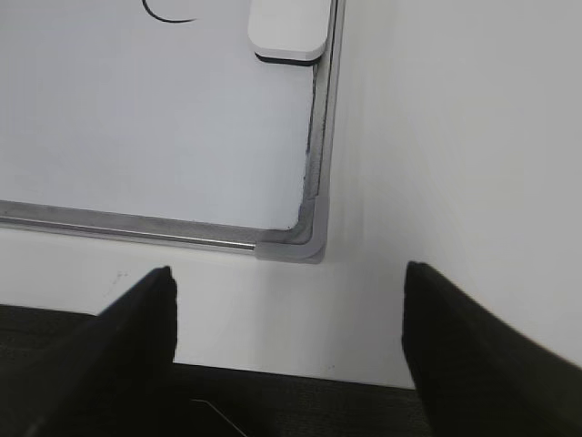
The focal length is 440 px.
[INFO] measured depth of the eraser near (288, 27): 34 cm
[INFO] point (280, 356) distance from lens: 29 cm
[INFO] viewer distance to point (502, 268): 31 cm
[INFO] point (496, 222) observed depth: 32 cm
